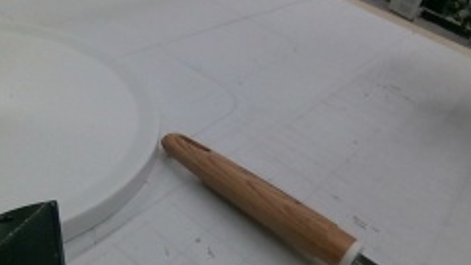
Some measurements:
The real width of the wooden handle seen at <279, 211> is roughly 1.8 centimeters.
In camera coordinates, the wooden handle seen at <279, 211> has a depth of 20.6 centimeters.
